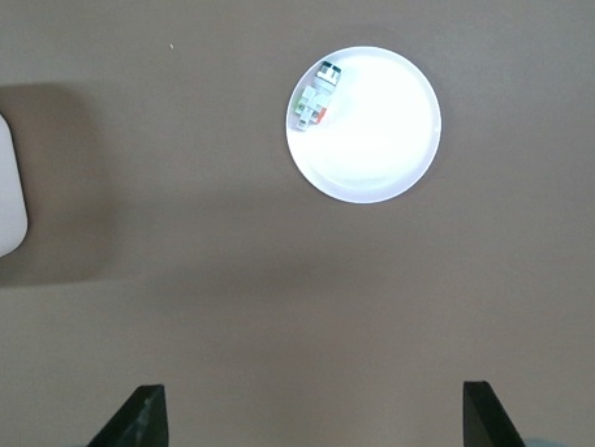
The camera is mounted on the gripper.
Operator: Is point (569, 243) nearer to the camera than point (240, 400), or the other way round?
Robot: point (569, 243)
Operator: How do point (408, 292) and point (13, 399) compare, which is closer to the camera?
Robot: point (408, 292)
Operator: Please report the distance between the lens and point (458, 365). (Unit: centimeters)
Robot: approximately 65.2 centimeters
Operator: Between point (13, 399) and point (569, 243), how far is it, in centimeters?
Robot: approximately 78.4 centimeters
